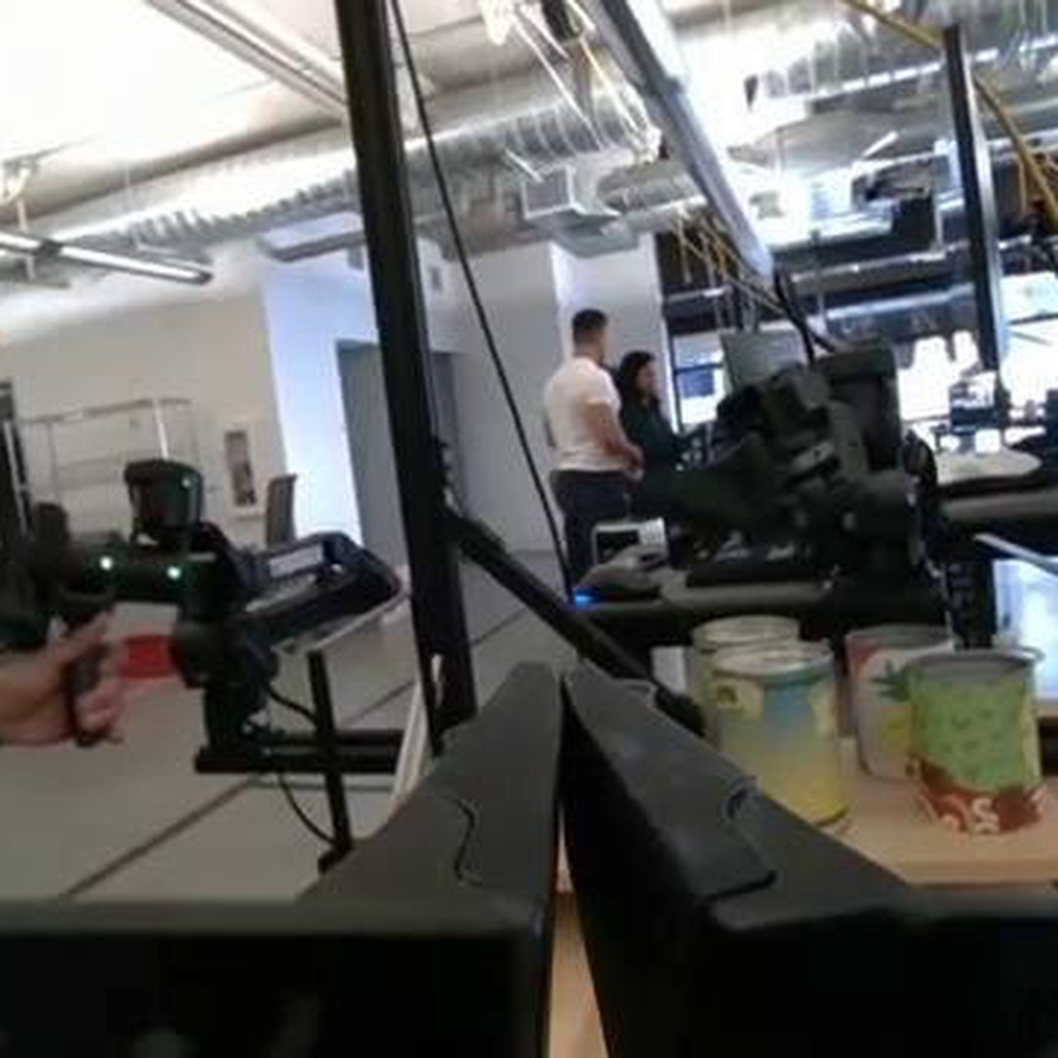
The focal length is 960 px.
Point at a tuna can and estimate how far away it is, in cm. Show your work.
Position in the image: (883, 645)
Opposite edges: (899, 627), (899, 780)
Apparent span = 780 - 627 = 153 px
True span ≈ 9.7 cm
Distance = focal length * true span / apparent span = 960 * 9.7 / 153 = 60.9 cm
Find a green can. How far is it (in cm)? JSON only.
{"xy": [727, 633], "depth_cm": 60.3}
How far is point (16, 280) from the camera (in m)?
5.632
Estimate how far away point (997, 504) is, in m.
1.057
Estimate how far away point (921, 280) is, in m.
4.835
